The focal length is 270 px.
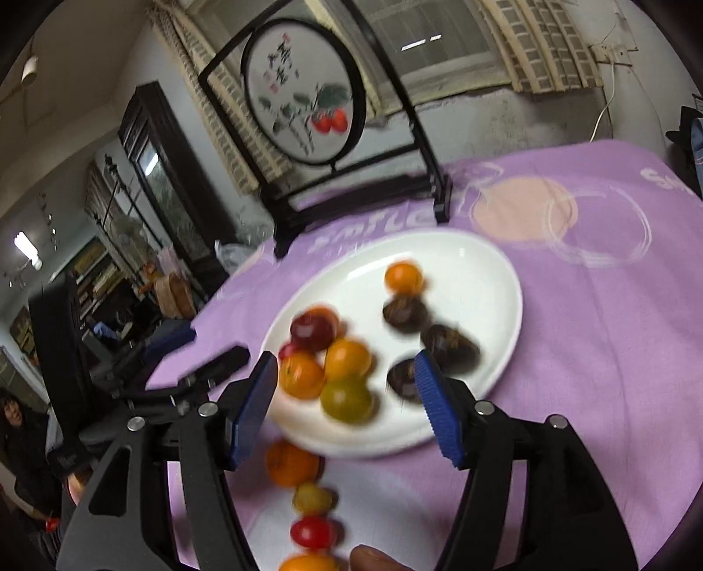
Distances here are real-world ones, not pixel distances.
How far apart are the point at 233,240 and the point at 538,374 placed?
169.5cm

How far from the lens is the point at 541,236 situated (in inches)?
9.37

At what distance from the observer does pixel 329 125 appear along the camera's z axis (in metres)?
0.377

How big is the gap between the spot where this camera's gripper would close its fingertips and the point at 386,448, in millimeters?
60

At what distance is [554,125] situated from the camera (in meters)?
0.611

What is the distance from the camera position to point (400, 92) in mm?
313

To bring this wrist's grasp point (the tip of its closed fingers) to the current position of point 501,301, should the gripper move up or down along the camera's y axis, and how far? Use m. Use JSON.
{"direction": "up", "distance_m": 0.025}

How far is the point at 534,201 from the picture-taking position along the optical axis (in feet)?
0.902

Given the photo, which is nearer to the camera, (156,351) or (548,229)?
(156,351)

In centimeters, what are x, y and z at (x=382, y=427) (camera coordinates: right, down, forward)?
(2.5, 10.0, 17.3)

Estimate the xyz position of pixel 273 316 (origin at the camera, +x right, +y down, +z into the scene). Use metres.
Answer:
(-0.105, 0.042, 0.372)

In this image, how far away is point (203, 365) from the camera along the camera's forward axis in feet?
0.449

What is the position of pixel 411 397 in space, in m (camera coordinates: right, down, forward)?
(0.042, 0.073, 0.165)

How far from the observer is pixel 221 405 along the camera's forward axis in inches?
3.02

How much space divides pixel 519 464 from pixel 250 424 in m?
0.152

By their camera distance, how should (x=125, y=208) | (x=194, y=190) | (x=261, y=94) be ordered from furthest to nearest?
(x=125, y=208) > (x=194, y=190) > (x=261, y=94)

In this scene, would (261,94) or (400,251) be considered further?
(261,94)

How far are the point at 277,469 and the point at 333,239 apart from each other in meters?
0.387

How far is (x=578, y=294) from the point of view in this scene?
0.168m

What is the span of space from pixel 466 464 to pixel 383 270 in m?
0.267

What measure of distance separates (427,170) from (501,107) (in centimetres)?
67.8

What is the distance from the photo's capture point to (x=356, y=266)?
13.22 inches

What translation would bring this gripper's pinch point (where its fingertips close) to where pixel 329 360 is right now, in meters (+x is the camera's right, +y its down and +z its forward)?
(-0.016, 0.022, 0.081)

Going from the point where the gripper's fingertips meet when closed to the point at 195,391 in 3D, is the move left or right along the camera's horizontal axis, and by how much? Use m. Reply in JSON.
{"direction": "left", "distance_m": 0.080}

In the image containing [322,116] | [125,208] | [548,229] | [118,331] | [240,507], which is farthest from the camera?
[118,331]

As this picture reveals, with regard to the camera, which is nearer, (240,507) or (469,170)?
(240,507)

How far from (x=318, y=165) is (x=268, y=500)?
19.76 inches
